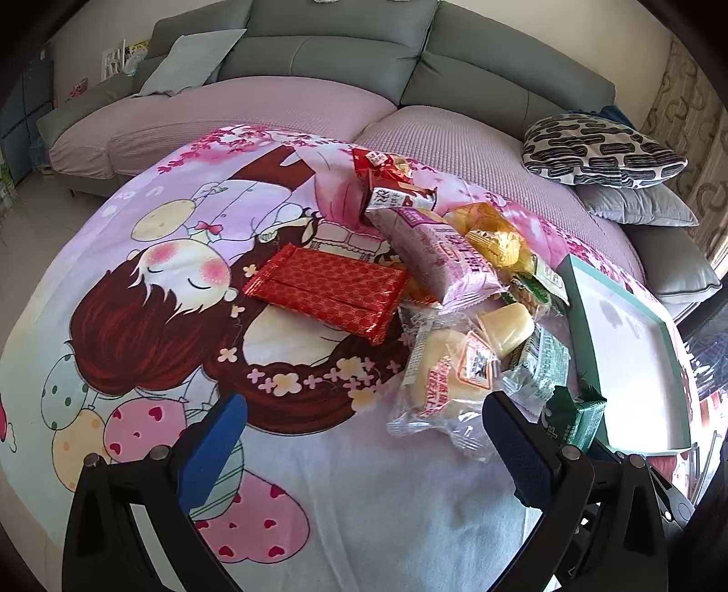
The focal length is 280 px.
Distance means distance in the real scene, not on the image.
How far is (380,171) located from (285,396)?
0.221 metres

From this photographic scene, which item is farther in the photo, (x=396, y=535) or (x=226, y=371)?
(x=226, y=371)

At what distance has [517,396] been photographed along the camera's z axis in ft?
0.584

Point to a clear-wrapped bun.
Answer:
(448,378)

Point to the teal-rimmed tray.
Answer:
(587, 314)

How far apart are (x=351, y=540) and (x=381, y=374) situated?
0.351ft

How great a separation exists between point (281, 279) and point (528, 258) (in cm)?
22.3

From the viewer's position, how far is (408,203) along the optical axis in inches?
9.62

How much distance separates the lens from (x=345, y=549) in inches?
4.43

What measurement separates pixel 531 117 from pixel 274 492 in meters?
1.075

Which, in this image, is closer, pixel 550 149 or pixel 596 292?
pixel 596 292

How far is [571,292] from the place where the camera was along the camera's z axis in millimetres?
242

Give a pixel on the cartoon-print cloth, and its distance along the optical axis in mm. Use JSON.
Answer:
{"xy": [150, 292], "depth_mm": 170}

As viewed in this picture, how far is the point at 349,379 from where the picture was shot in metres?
0.174

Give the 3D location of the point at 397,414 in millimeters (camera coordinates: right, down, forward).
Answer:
(18, 51, 134)

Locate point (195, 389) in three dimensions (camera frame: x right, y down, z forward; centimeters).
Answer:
(-10.3, 4.7, 14.6)

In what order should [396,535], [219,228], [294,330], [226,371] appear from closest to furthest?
[396,535], [226,371], [294,330], [219,228]

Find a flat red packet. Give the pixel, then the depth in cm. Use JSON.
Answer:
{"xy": [328, 292], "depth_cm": 17.9}

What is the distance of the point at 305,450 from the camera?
0.142 metres

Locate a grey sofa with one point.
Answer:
(346,55)

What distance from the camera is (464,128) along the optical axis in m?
0.544

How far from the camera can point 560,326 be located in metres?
0.235
